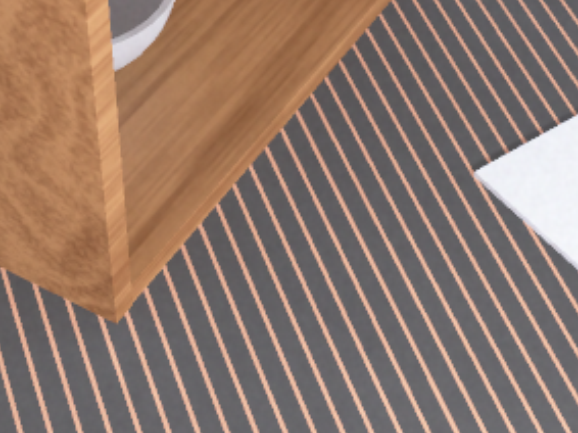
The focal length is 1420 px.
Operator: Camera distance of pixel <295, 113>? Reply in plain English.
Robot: The depth is 58.1 cm.
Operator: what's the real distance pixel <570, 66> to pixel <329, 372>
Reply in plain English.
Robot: ~19.7 cm
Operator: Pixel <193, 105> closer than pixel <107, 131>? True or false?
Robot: False
